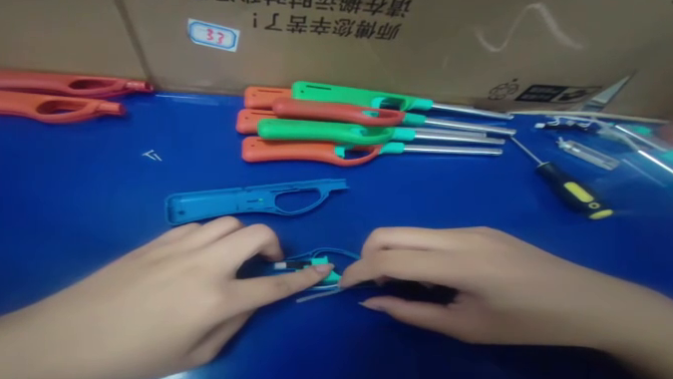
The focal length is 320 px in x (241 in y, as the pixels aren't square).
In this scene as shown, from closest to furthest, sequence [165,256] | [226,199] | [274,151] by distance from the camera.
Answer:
1. [165,256]
2. [226,199]
3. [274,151]

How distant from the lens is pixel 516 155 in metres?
0.37

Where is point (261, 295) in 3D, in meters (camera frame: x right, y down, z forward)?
(-0.041, 0.076, 0.165)

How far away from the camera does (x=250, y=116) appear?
30.8cm

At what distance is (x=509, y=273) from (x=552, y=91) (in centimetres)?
35.3

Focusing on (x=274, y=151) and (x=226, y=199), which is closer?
(x=226, y=199)

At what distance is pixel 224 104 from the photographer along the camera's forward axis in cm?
32.9

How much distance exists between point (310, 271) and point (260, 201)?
0.09 meters

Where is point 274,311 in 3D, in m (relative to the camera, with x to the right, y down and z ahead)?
(-0.039, 0.103, 0.194)

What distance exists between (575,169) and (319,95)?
423mm

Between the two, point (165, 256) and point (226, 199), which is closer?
point (165, 256)

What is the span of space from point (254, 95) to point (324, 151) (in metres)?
0.12

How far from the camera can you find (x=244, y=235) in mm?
176

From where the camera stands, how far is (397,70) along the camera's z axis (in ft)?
1.16

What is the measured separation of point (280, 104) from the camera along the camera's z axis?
291 mm

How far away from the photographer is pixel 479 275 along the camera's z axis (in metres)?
0.17

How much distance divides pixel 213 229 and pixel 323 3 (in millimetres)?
253

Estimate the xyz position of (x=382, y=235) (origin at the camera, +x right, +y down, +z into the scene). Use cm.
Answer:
(2.8, 3.9, 20.4)

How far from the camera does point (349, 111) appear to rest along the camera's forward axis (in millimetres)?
315

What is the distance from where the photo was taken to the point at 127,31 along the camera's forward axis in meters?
0.27

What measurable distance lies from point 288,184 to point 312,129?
69mm

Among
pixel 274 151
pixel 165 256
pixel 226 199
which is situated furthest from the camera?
pixel 274 151
